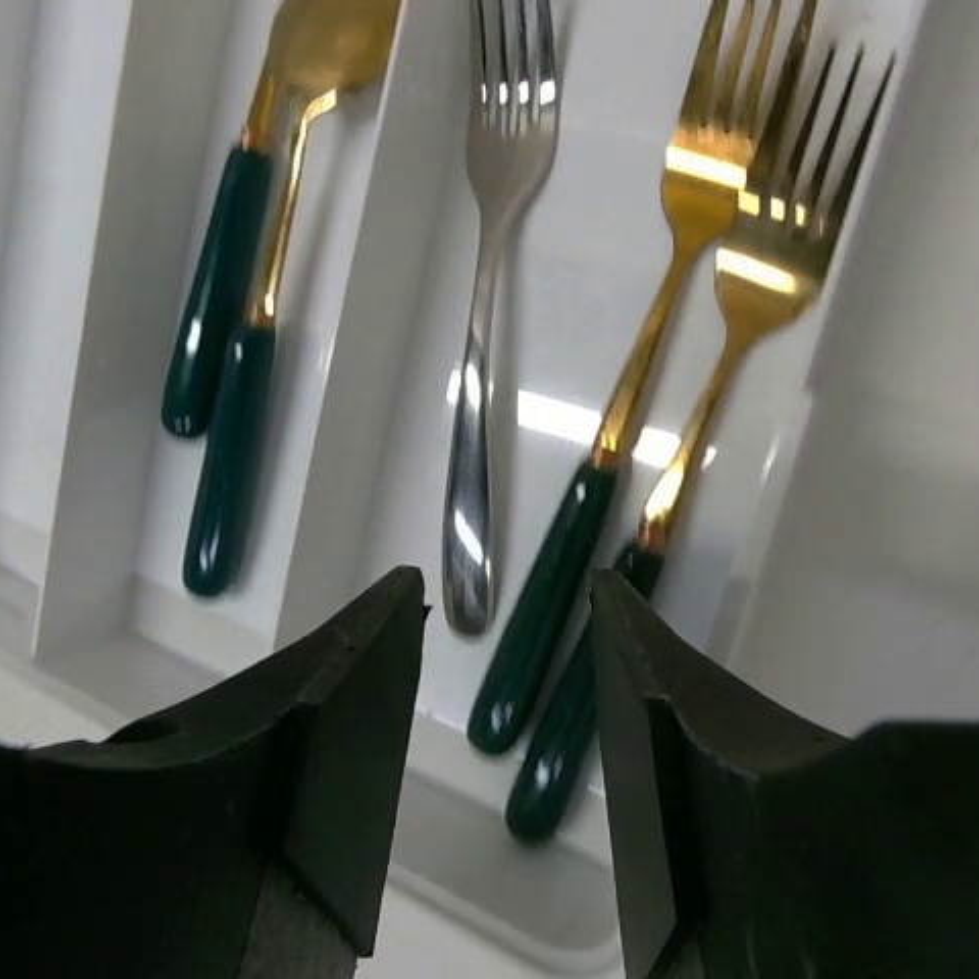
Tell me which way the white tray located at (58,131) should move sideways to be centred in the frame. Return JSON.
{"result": "right"}
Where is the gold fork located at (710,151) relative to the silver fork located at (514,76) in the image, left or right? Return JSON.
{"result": "right"}
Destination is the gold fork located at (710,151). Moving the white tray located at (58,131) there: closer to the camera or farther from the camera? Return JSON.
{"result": "closer"}
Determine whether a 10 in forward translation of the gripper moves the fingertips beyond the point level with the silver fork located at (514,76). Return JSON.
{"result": true}
